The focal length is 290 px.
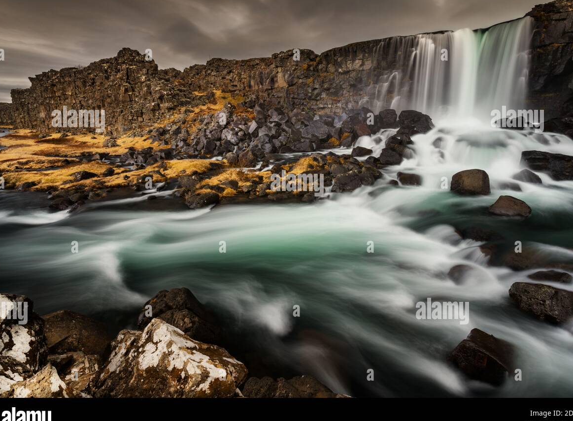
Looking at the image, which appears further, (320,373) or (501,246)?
(501,246)

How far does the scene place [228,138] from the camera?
30894 mm

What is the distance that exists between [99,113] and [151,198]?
53.0 meters

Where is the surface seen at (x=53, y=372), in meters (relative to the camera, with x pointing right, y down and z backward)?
(-2.74, 1.91, -3.55)

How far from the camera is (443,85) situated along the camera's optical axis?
33.2m

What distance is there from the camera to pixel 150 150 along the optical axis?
104 feet

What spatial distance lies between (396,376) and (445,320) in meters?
2.22

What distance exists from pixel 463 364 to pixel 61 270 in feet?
39.4

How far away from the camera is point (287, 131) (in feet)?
104

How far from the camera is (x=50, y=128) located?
238 feet

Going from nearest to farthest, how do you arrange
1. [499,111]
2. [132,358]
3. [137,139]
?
[132,358] < [499,111] < [137,139]

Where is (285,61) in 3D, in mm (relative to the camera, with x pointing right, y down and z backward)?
(-171, -26087, -50126)

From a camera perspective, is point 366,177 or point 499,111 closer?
point 366,177

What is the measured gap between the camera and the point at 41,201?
18.4 m

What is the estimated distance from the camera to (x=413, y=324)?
7.31m

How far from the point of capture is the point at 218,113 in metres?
34.9

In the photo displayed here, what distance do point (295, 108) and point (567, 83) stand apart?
3340cm

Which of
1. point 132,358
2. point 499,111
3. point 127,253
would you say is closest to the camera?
point 132,358

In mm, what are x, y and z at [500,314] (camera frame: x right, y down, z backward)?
(5426, 2637, -7142)

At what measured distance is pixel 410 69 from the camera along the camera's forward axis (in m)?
36.5

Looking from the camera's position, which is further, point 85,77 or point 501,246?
point 85,77

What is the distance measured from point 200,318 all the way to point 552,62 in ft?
115

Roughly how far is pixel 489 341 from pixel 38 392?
7.43 meters
